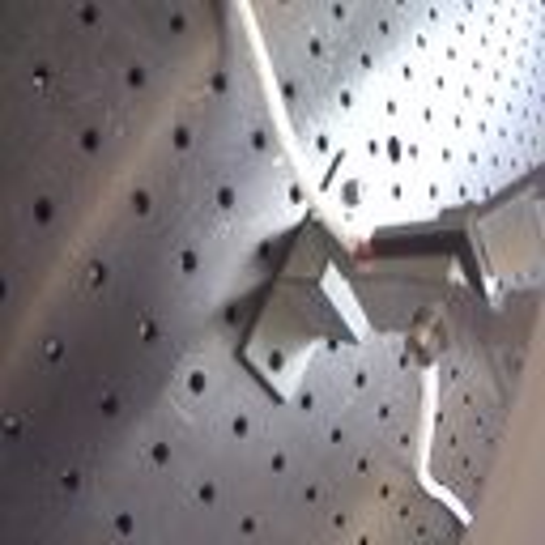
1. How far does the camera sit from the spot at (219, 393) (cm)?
approximately 17.1cm
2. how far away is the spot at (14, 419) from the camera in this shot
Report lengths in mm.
approximately 127mm
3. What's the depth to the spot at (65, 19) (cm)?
approximately 13.3cm
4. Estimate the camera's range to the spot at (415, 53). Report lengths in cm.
approximately 24.2cm
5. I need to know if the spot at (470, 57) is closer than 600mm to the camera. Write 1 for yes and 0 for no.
1
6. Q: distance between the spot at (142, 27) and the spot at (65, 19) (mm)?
approximately 29mm
